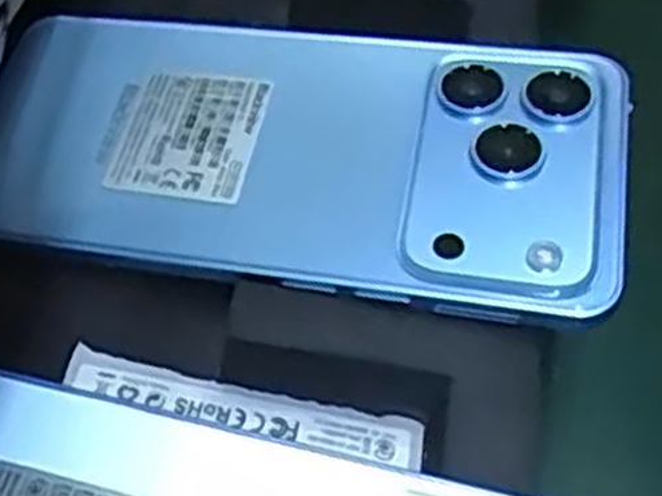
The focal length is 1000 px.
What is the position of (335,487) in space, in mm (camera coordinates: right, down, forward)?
(1, 46, 196)

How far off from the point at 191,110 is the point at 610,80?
4.12 inches

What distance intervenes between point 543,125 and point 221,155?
78 millimetres

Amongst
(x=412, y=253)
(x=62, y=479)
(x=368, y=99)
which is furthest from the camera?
(x=368, y=99)

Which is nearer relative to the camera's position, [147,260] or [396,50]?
[147,260]

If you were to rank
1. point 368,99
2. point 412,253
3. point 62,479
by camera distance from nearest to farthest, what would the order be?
point 62,479
point 412,253
point 368,99

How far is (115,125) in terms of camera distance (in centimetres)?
25.3

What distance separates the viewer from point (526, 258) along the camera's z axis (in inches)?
8.70

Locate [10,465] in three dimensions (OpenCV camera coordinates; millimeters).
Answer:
(-65, 44, 204)

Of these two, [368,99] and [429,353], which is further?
[368,99]

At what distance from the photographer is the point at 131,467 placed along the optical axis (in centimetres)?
20.3

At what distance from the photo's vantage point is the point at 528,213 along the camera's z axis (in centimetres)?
22.7

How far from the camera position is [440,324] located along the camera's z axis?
223mm

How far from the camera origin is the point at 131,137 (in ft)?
0.821

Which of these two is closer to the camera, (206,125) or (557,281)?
(557,281)

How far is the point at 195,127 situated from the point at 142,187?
22 mm

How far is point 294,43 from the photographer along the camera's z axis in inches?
10.43

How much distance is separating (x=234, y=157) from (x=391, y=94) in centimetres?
4.3

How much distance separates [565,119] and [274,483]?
10.9cm

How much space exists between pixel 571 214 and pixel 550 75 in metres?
0.041

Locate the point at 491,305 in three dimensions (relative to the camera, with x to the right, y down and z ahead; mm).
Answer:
(35, 12, 221)

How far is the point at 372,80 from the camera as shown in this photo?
25.4cm

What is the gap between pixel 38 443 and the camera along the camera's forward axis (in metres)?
0.206
